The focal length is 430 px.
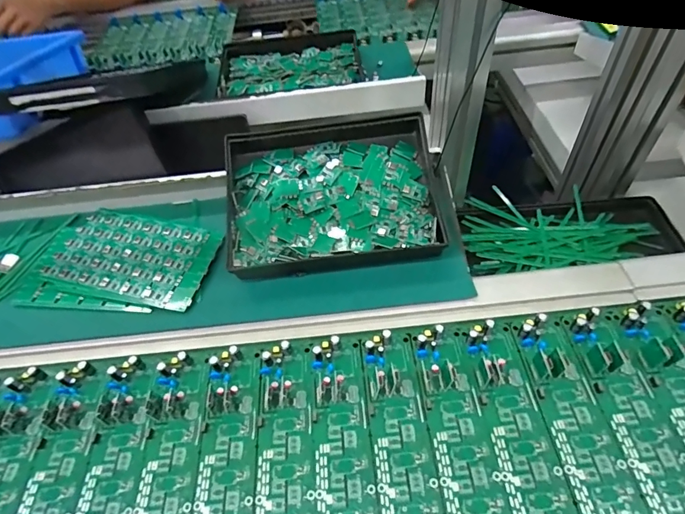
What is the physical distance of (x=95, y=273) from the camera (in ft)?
1.51

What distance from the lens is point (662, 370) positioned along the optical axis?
1.203 ft

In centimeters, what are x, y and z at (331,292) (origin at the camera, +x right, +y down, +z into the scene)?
(-1.1, 3.8, 44.8)

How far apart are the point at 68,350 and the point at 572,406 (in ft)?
1.54

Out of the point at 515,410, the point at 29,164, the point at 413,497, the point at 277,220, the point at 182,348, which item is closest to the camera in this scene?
the point at 413,497

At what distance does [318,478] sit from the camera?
13.27 inches

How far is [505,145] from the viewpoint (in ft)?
3.70

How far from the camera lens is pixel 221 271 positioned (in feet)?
1.50

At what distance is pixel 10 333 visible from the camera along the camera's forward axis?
0.44 metres

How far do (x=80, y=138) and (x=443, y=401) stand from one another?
57.2cm

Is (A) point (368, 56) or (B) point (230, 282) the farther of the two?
(A) point (368, 56)

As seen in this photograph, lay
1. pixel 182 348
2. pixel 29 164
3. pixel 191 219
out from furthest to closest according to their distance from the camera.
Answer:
pixel 29 164 > pixel 191 219 > pixel 182 348

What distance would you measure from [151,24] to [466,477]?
1028 mm

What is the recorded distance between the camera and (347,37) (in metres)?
0.72

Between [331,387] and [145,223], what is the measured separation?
30.2 cm

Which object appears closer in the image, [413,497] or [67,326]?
[413,497]

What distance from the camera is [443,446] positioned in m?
0.34

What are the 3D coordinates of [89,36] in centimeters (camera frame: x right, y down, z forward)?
(-58.5, -50.9, 98.2)

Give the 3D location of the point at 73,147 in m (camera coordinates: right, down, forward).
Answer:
(-0.371, -0.151, 0.586)

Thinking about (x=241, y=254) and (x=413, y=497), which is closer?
(x=413, y=497)

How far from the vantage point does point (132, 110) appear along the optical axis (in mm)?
590

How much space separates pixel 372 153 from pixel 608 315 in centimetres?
29.4

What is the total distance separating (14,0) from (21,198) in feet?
1.94
